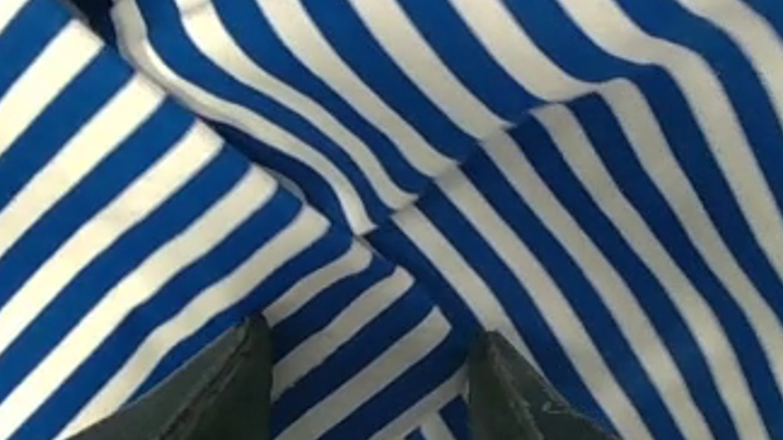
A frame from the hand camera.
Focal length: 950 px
| required lateral move for the striped cloth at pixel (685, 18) | Right |
| forward fingertip travel left to the striped cloth | 2.8 cm |
